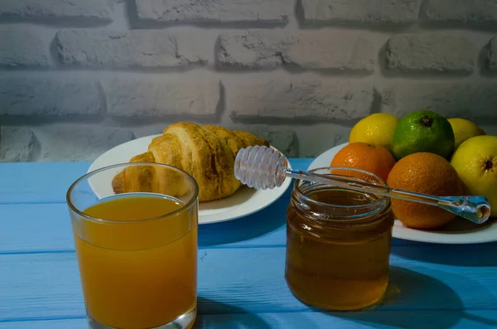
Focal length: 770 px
Operator: Quick one: the glass jar of honey at (338,244) nearer the lens than the baked croissant at (190,159)? Yes or no?
Robot: yes
Operator: Along the viewing direction, how far away is the orange at (426,183) in inches? Use a full sentence.
Robot: The orange at (426,183) has a depth from the camera of 23.9 in.
Operator: Is the glass honey dipper at (277,171) nearer the camera than the green lime at (422,135) is? Yes or no?
Robot: yes
Operator: Need the closer of the point at (165,263) and the point at (465,57) to the camera. Use a full sentence.
Robot: Of the point at (165,263) and the point at (465,57), nearest the camera position is the point at (165,263).
